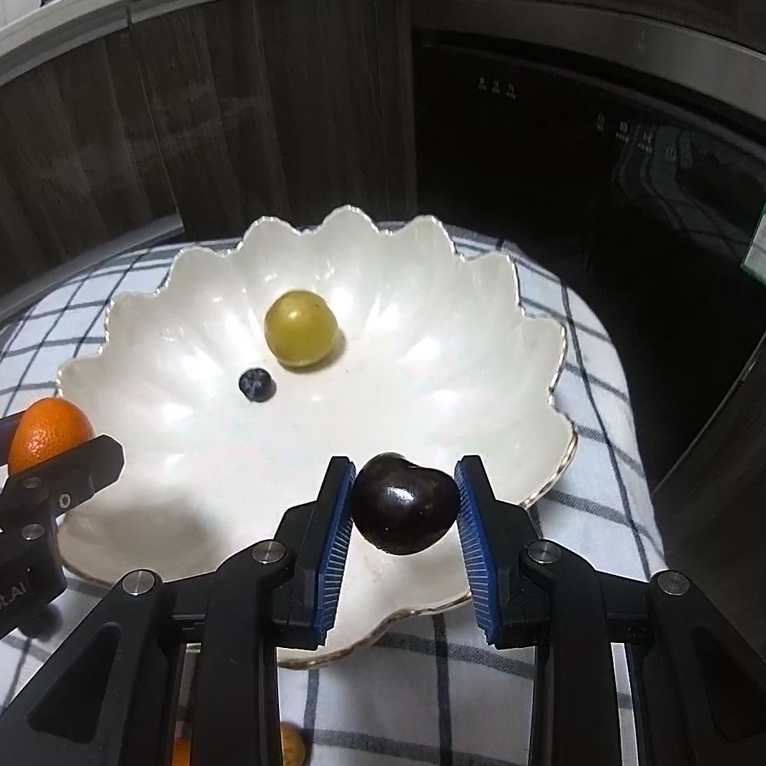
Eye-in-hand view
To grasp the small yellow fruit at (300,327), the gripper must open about 4.6cm.
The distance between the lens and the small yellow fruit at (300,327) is 26.7cm.
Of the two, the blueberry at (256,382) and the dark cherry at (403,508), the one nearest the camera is the dark cherry.
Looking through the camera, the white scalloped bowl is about 27.4cm away.
